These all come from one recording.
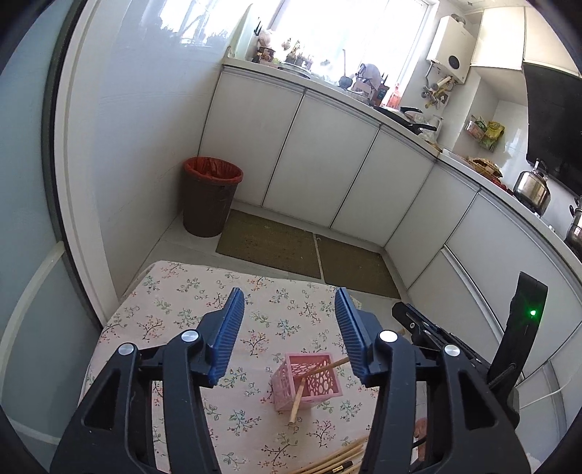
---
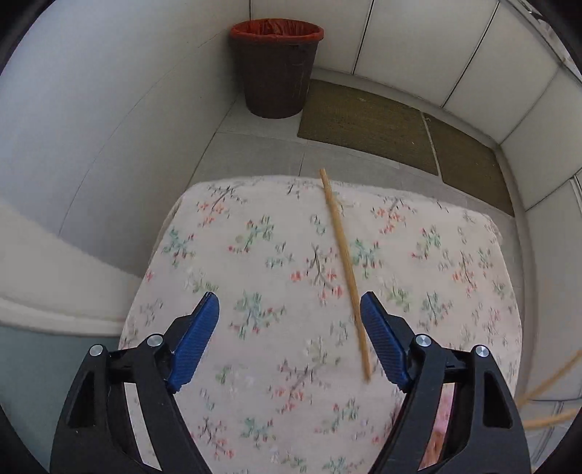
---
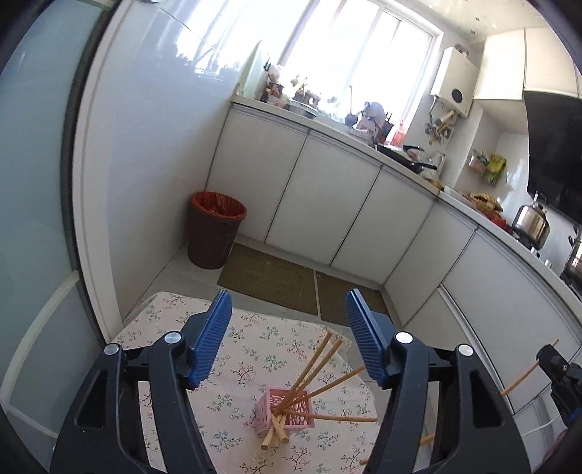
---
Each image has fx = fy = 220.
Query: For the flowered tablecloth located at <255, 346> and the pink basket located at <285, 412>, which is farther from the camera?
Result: The flowered tablecloth.
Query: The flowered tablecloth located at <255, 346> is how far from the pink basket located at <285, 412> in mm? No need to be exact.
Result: Approx. 196 mm.
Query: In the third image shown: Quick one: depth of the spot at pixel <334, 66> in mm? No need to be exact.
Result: Approx. 1333 mm.
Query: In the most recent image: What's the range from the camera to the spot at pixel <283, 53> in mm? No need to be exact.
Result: Approx. 1274 mm.
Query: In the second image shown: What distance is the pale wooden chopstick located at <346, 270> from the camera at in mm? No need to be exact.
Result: Approx. 223 mm.
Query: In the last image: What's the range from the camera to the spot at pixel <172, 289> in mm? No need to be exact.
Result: Approx. 829 mm.
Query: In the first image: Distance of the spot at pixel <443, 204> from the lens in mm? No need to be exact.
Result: Approx. 934 mm.
